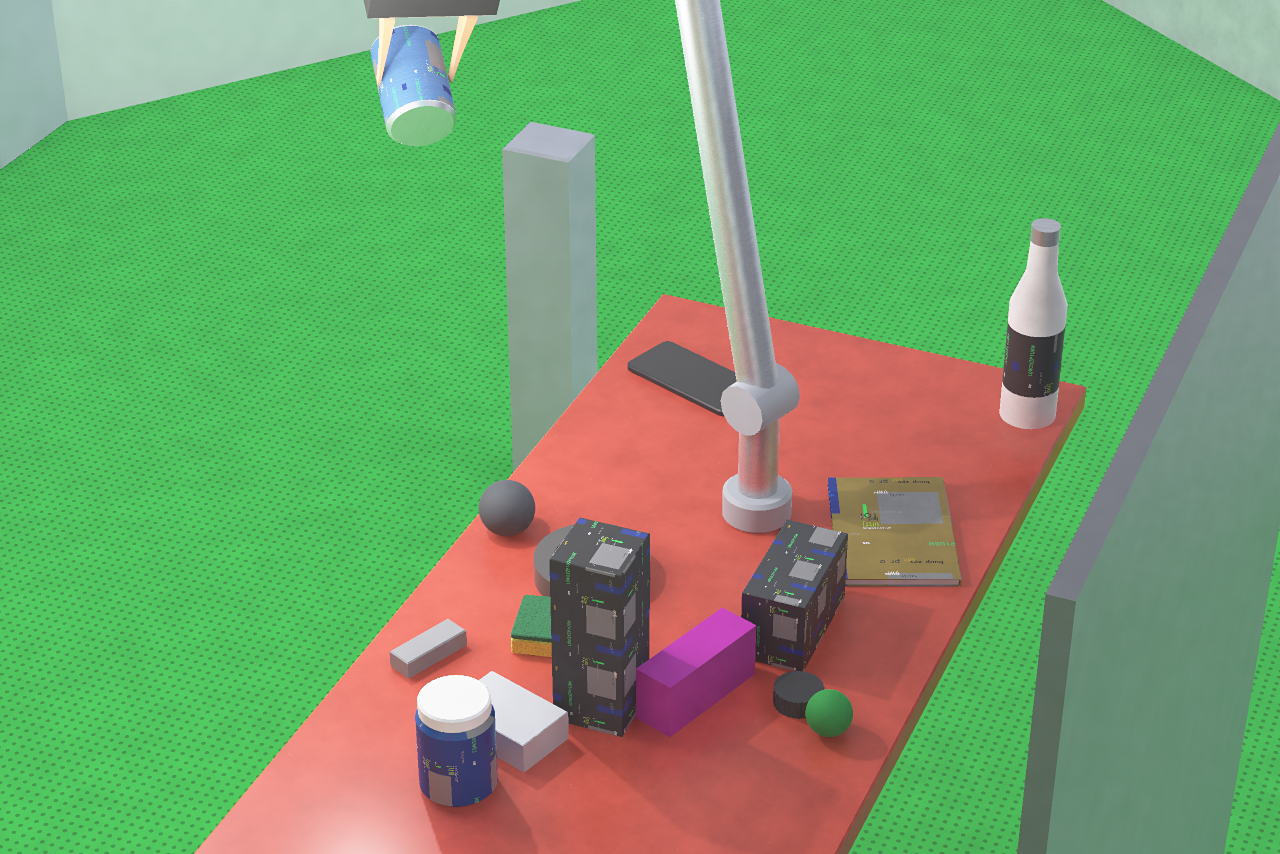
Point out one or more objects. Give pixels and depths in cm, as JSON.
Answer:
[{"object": "can", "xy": [415, 87], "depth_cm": 262.3}, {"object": "book", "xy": [895, 531], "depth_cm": 254.2}]

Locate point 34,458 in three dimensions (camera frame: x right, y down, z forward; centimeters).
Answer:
(-100.1, 5.2, 420.7)

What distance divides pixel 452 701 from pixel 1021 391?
2.651 feet

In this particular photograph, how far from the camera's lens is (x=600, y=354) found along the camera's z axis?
4.48 meters

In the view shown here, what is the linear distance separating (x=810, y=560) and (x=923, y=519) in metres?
0.21

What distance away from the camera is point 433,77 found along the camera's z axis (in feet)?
8.65

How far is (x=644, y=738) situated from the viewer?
2292 millimetres

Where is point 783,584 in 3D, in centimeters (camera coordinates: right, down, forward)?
(13.3, 14.6, 235.6)

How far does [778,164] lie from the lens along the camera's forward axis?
5.08 meters

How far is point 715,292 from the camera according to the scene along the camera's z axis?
15.280 ft

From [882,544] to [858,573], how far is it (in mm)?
55

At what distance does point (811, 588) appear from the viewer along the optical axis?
2351 millimetres

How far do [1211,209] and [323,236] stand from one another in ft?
5.61

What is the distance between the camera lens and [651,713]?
229.7cm

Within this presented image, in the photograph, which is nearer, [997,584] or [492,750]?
[492,750]

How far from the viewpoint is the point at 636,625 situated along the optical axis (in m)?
2.26

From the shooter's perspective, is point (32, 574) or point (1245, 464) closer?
point (1245, 464)

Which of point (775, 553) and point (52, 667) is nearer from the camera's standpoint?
point (775, 553)
